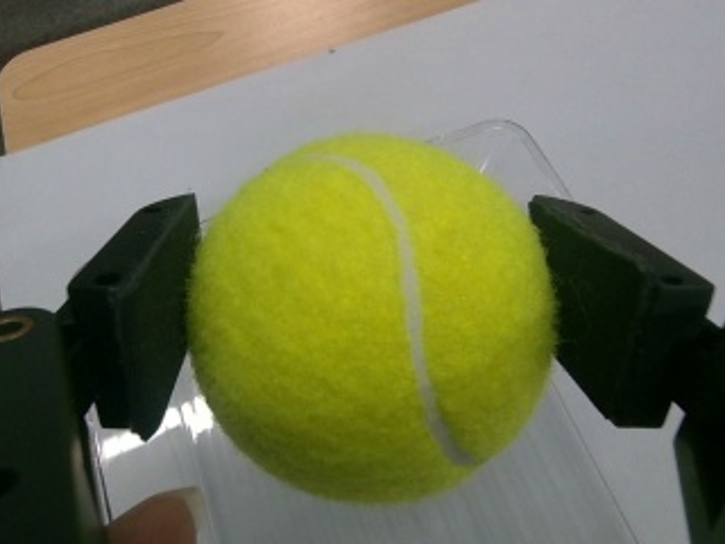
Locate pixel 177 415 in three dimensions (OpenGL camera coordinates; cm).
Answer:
(-7.8, -6.0, -20.1)

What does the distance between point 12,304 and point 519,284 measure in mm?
238

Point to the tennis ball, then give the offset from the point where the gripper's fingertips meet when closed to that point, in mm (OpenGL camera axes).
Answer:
(372,316), offset (4, -11, 31)

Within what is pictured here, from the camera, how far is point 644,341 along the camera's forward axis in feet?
0.265

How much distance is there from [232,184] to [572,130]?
17.6 cm

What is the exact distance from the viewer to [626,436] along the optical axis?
20.4cm

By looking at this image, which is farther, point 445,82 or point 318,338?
point 445,82

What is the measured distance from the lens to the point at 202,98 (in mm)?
267

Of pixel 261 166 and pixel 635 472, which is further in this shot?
pixel 261 166

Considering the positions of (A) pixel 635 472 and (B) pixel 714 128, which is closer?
(A) pixel 635 472

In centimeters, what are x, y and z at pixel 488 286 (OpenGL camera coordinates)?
(2.1, -0.2, -8.3)

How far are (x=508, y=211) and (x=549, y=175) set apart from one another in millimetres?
169

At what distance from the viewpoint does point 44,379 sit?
6.2 cm

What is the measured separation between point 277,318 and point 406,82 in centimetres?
22.4

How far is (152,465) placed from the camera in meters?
0.194

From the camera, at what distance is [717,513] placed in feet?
0.224

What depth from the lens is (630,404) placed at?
0.085 meters

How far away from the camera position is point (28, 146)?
0.283 meters
